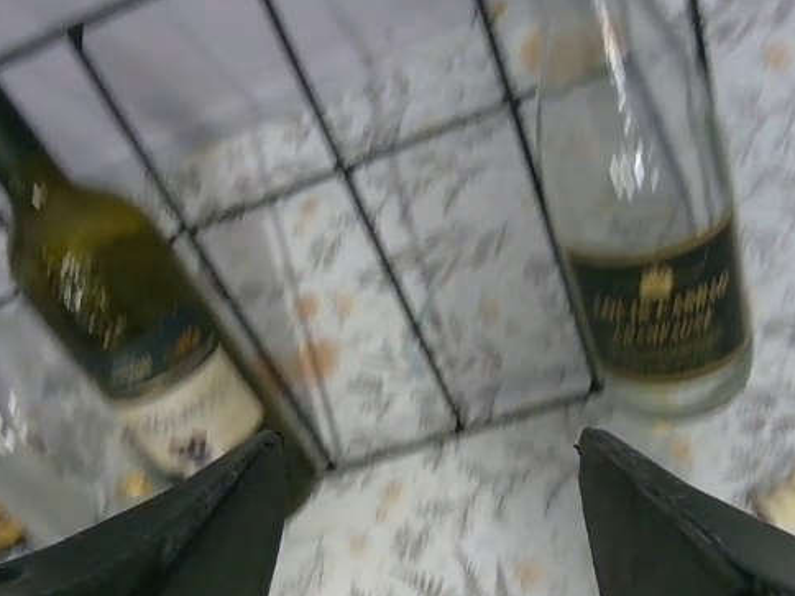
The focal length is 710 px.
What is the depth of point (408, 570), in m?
0.444
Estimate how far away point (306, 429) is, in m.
0.472
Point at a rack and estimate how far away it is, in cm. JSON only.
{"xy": [63, 35], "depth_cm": 30.9}
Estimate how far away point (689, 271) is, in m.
0.310
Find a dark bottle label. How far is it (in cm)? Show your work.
Position in the image: (662, 301)
Endpoints: (589, 325), (743, 291)
Size in pixels = √((743 - 589)² + (325 - 291)²) = 158 px
Real size ≈ 7.2 cm
Depth = focal length · real size / size in pixels = 710 · 7.2 / 158 = 32.4 cm
